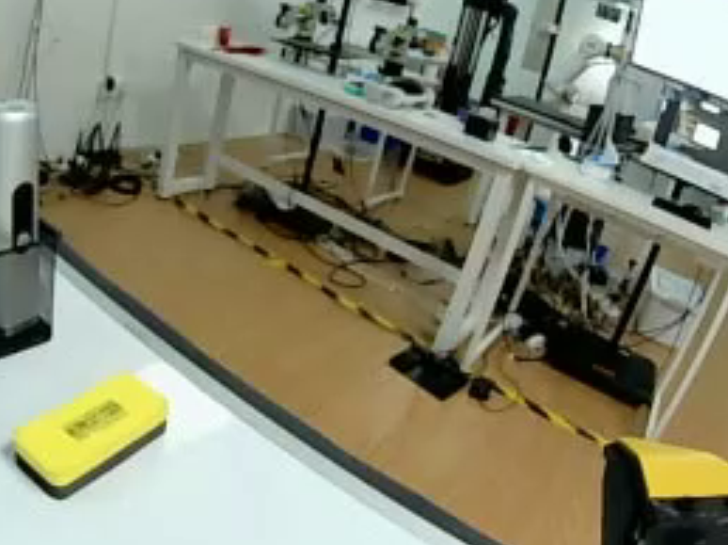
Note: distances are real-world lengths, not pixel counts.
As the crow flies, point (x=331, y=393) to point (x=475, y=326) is 0.6 m.
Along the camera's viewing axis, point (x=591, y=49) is 2.6 m out.
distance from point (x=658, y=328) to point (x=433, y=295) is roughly 1.1 m
